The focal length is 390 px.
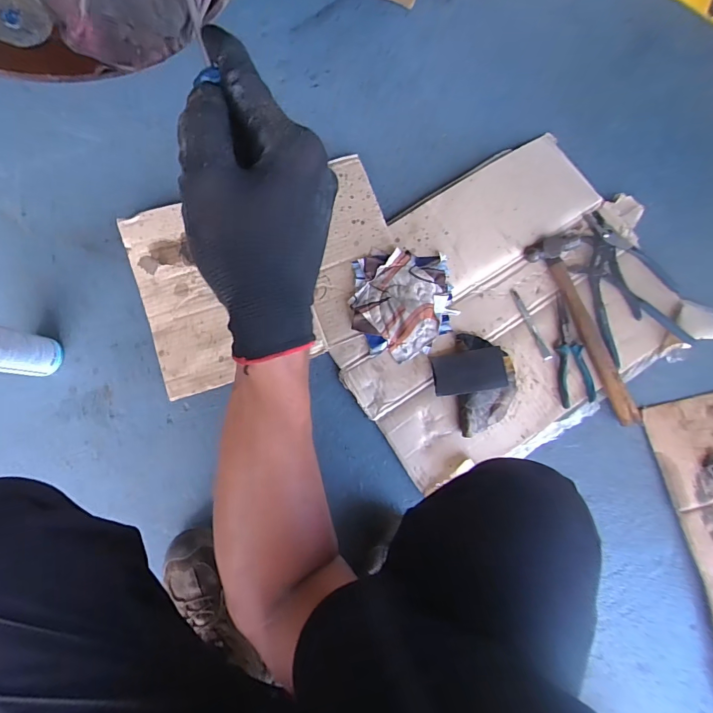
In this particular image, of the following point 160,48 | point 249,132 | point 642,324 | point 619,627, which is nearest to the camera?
point 249,132

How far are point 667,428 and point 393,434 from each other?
501mm

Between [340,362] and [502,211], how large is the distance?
0.401 metres

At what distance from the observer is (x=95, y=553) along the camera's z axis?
305 mm

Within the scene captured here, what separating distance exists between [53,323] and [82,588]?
0.538 m

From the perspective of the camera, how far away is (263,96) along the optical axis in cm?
21.1

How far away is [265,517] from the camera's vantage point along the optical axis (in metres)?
0.292

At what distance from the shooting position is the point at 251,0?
0.780 m

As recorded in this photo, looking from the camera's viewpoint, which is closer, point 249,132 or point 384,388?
point 249,132

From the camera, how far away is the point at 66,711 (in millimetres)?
268

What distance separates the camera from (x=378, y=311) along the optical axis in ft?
2.185

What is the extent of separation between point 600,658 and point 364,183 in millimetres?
886

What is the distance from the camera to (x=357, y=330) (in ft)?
2.198

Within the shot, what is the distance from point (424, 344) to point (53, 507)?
528 millimetres

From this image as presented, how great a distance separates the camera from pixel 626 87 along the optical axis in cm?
80.1

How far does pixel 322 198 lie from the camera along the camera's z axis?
22.7 cm

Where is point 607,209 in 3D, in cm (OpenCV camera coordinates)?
(48.3, -28.2, 75.0)

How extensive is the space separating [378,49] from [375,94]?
0.105 m

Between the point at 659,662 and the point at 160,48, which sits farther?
the point at 659,662

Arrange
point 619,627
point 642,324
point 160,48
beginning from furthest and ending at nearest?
point 642,324 → point 619,627 → point 160,48

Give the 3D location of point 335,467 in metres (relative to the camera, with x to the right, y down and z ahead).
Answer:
(-0.035, 0.184, 0.653)

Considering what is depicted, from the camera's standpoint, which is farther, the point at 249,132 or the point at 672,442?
the point at 672,442

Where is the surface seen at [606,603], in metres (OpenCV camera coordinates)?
(0.408, 0.403, 0.643)
